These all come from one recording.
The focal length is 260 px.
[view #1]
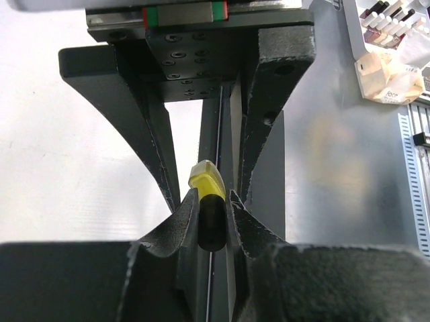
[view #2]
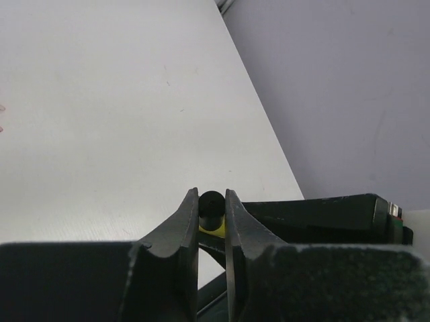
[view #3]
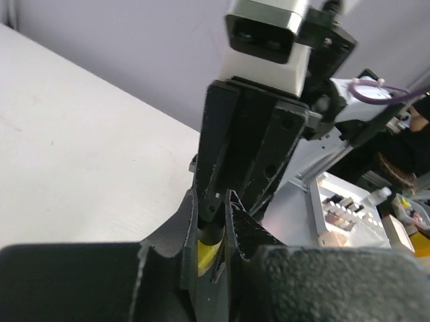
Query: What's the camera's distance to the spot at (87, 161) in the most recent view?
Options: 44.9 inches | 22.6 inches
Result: 22.6 inches
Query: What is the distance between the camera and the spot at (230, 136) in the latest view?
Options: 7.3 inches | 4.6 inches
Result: 7.3 inches
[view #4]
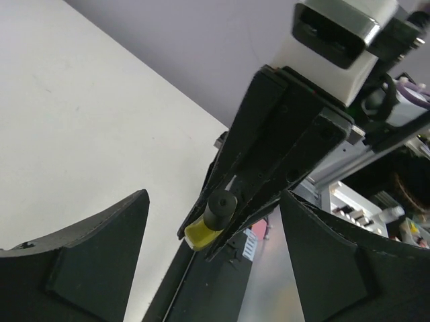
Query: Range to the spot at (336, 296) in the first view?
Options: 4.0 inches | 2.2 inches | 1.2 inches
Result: 1.2 inches
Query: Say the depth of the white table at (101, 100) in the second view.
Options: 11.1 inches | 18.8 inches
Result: 18.8 inches
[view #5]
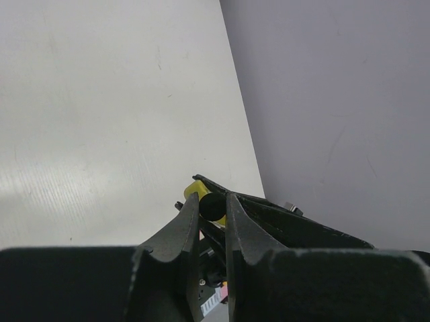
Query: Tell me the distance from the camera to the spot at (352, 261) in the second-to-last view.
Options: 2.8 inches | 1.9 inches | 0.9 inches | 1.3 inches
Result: 2.8 inches
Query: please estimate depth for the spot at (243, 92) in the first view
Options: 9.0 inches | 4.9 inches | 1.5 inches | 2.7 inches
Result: 4.9 inches
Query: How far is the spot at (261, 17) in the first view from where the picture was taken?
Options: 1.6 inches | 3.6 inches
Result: 3.6 inches
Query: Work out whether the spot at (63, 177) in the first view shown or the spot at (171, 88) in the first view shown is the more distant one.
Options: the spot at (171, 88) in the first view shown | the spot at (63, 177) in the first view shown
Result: the spot at (63, 177) in the first view shown
